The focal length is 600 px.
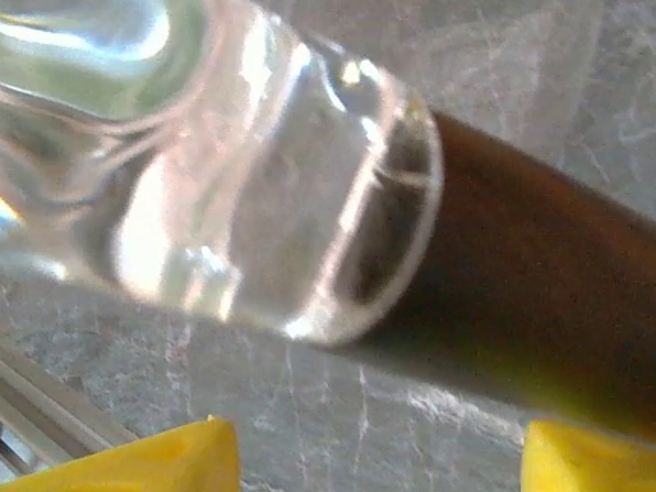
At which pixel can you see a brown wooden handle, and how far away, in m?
(615, 322), 0.043 m

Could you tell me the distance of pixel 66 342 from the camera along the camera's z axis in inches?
10.45

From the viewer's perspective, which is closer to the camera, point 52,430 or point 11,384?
point 52,430

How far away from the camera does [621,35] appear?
0.108 metres

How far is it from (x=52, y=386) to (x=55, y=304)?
0.120ft

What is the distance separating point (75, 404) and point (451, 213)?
260 mm

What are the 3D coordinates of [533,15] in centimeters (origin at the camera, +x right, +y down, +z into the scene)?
(4.3, -4.9, 12.0)

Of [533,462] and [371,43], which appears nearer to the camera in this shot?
[533,462]

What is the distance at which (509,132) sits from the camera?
0.124 meters

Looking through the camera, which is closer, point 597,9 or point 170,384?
point 597,9

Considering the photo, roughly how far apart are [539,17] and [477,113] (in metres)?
0.024

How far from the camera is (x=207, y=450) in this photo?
3.22 inches

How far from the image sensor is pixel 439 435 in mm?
137

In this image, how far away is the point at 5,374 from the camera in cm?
31.1

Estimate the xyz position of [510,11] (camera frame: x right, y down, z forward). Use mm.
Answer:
(40, -51, 124)

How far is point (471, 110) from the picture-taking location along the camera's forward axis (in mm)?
131

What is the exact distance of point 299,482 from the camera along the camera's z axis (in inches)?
6.61
